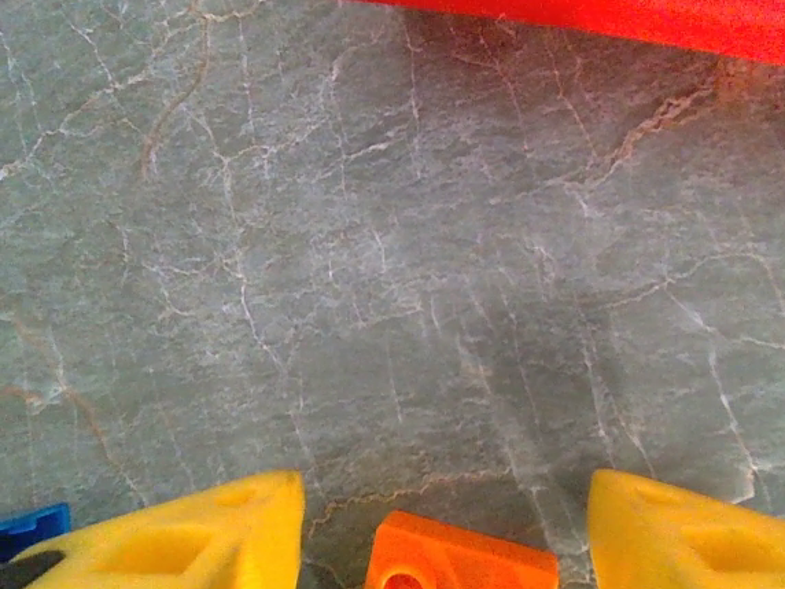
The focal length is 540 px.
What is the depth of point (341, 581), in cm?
10.2
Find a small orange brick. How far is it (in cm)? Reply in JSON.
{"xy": [460, 574], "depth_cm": 8.8}
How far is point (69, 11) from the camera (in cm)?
12.5
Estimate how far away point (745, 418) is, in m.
0.09
